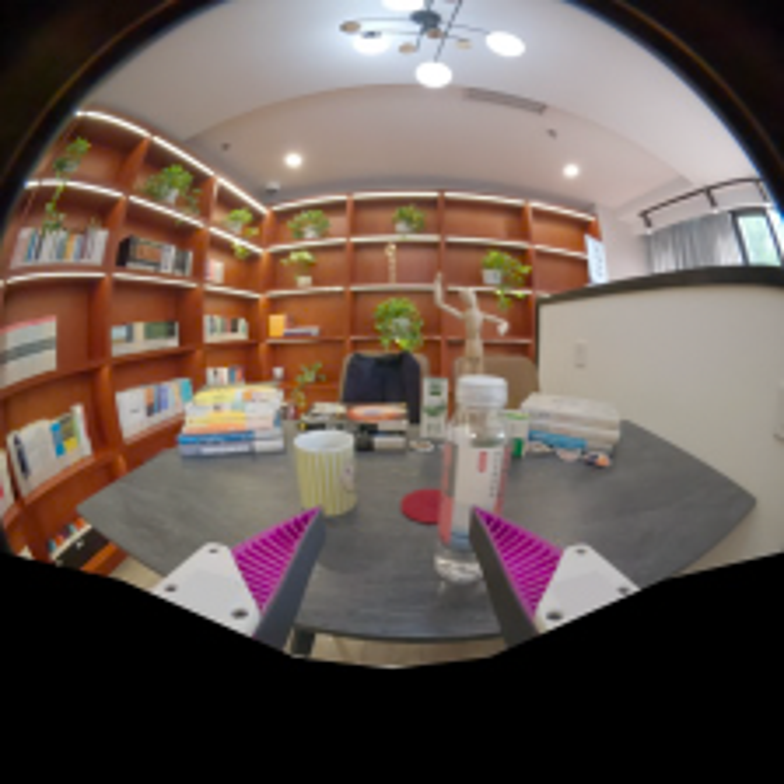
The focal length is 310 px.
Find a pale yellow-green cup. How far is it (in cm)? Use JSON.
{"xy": [327, 467], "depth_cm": 35.2}
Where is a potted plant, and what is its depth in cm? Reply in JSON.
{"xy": [397, 330], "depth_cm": 248.2}
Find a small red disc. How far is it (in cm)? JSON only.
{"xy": [428, 505], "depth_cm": 39.4}
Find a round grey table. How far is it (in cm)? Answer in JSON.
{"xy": [211, 509], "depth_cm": 34.8}
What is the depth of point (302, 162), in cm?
184.8
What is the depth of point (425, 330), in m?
2.676
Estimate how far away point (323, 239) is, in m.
2.368
